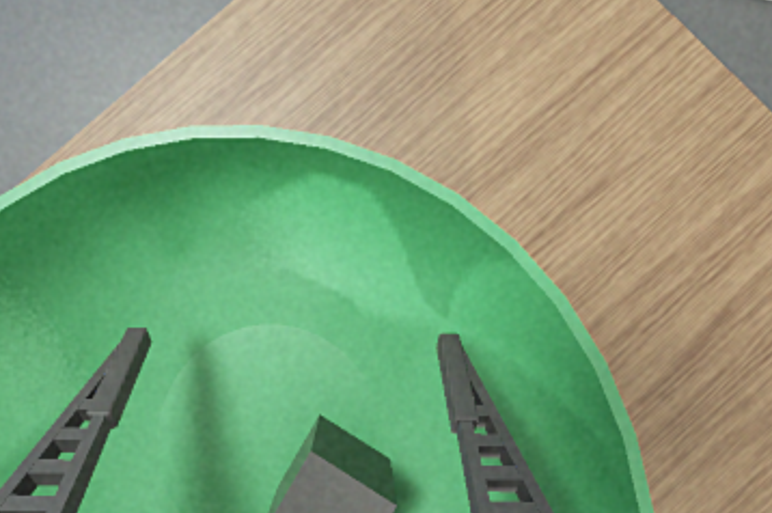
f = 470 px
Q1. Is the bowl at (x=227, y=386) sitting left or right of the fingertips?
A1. Left

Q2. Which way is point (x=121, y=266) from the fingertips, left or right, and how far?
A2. 0.057 m left

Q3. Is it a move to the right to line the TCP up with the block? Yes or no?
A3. Yes

